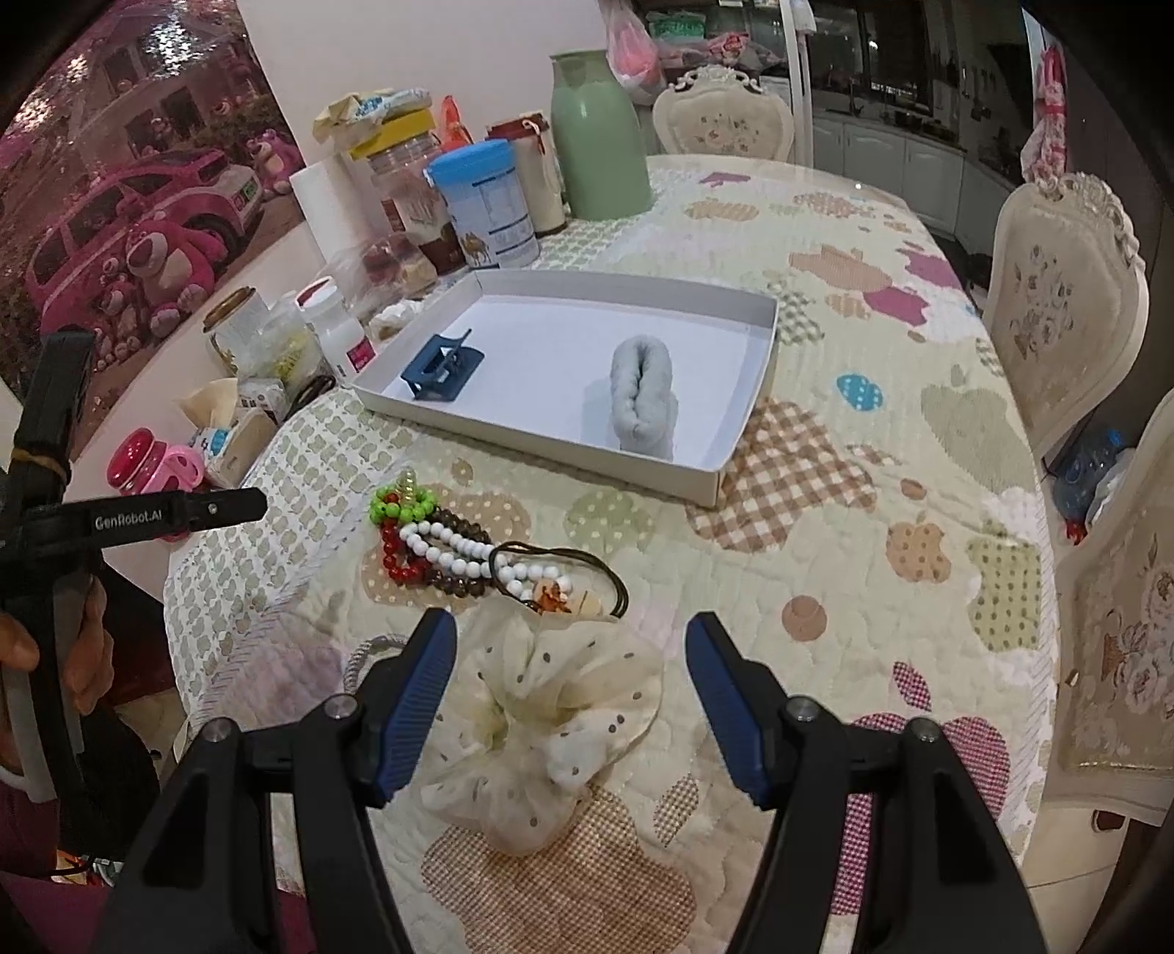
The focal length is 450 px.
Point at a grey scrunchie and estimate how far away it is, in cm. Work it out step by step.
Location: (643, 390)
Edges: (610, 398), (676, 398)
Apparent span = 676 - 610 = 66 px
Actual span: about 4.2 cm
Distance from the camera = focal length * actual span / apparent span = 450 * 4.2 / 66 = 28.6 cm
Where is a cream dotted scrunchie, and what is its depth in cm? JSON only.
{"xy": [544, 727], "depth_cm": 18.4}
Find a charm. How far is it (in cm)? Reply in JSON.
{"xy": [554, 599], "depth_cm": 23.3}
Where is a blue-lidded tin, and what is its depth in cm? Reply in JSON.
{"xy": [485, 206], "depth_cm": 44.2}
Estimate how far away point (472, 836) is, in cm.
17.6
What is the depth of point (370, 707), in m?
0.077
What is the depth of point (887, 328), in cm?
32.3
